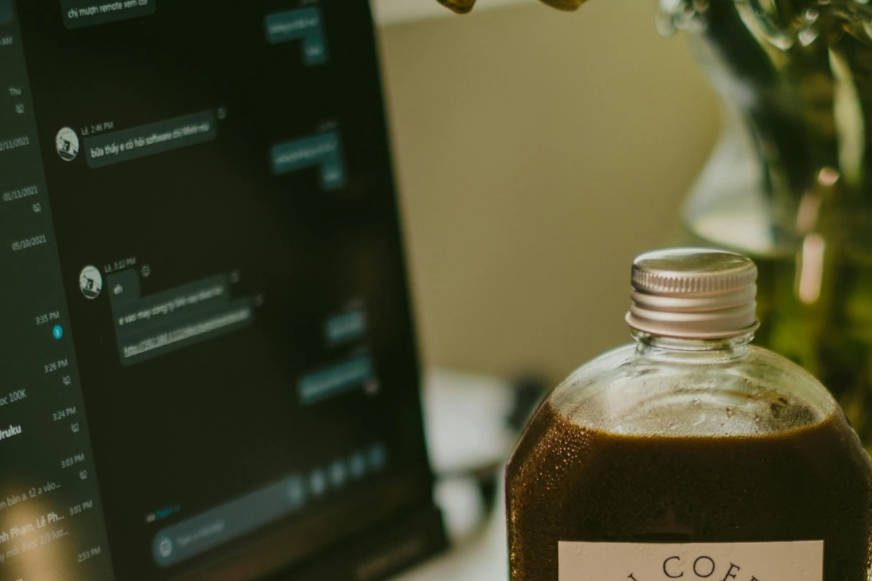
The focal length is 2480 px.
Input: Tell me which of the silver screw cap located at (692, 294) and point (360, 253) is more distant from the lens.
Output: Point (360, 253)
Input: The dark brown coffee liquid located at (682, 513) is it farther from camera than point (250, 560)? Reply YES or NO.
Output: NO
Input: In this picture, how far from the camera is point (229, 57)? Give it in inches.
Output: Around 23.2 in
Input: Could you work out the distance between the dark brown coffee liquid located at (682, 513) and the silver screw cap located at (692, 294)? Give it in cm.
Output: Around 4.7 cm
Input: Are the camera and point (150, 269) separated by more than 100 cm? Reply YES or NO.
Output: NO
